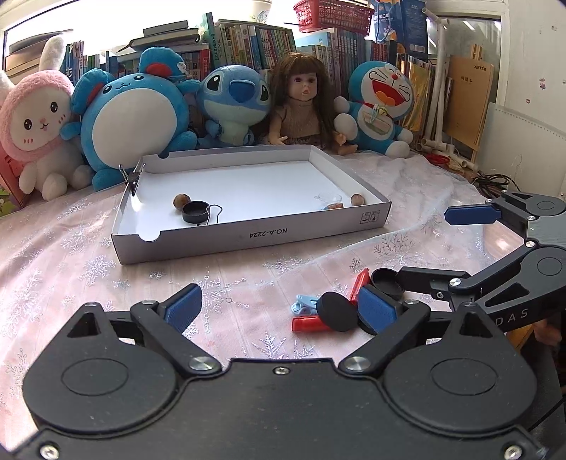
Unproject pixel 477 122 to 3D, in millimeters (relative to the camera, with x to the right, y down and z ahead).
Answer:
(571, -293, 569)

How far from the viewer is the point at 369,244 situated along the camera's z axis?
0.826ft

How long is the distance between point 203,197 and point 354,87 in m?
0.453

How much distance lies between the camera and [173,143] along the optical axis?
1.324ft

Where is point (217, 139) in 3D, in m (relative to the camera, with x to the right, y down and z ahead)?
(-0.117, -0.153, 0.457)

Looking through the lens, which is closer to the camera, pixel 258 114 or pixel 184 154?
pixel 184 154

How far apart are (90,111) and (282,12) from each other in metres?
0.581

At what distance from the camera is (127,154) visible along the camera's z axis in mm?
359

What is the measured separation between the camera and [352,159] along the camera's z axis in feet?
1.675

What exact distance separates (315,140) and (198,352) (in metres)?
0.532

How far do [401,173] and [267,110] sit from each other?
11.20 inches

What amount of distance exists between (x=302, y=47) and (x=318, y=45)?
0.153 ft

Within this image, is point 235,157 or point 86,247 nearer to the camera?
point 86,247

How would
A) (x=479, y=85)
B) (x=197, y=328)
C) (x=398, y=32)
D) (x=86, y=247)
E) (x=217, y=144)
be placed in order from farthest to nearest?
1. (x=398, y=32)
2. (x=479, y=85)
3. (x=217, y=144)
4. (x=86, y=247)
5. (x=197, y=328)

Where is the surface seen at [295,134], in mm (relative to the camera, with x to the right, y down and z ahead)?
(29, -182, 522)

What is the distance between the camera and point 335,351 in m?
0.161

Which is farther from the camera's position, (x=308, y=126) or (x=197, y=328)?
(x=308, y=126)

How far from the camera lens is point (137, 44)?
38.4 centimetres

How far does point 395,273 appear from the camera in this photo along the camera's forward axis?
8.66 inches

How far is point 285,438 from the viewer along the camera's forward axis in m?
0.037

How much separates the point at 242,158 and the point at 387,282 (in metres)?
0.312

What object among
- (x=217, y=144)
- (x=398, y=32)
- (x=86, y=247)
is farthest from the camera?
(x=398, y=32)

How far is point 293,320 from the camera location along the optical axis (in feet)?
0.571
